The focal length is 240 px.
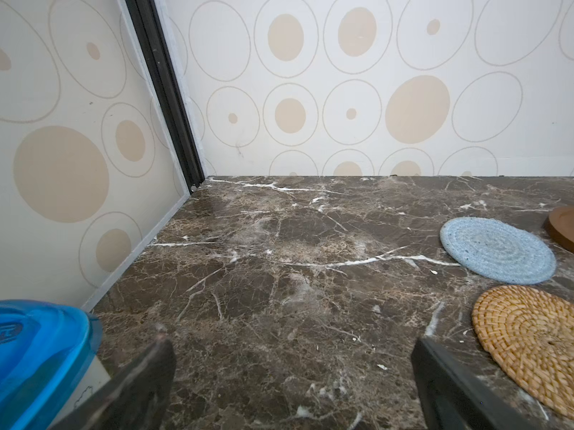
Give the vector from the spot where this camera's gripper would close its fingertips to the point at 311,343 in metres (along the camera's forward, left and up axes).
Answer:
(0.114, -0.020, -0.053)

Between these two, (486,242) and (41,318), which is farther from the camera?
(486,242)

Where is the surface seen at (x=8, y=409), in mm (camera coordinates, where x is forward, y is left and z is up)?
(96, 106, -70)

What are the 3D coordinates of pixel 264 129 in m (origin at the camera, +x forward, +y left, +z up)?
(0.469, 0.042, 0.154)

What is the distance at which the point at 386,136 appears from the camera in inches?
17.45

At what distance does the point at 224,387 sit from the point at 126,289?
0.536ft

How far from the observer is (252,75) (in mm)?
423

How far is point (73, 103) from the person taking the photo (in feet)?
0.982

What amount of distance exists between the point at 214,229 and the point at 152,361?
27.5 centimetres

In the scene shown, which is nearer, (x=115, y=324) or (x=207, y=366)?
(x=207, y=366)

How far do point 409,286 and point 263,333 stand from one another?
0.499 feet

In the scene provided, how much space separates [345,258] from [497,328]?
144 mm

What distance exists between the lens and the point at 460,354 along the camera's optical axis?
0.620 feet

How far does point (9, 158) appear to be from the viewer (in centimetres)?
24.2

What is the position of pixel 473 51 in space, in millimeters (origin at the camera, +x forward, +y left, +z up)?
(361, -288, 235)

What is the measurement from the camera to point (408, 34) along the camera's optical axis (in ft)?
1.186

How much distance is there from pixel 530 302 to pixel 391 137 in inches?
12.30

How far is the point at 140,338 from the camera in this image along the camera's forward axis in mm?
228

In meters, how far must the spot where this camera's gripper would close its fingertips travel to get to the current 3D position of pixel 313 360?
0.122

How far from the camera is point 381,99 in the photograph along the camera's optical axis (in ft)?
1.358

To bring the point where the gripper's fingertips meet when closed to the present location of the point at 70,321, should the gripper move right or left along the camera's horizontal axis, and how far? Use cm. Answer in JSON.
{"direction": "left", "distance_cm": 11.3}

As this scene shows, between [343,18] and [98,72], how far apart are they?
1.157ft

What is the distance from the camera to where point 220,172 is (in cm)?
52.8

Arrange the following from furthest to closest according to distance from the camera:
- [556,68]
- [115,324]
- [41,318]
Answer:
[556,68], [115,324], [41,318]

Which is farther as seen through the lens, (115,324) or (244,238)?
(244,238)

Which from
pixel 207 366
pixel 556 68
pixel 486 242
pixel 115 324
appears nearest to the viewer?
pixel 207 366

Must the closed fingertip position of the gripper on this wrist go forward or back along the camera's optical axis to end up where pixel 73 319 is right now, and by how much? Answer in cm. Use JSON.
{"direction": "forward", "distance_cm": 3.5}
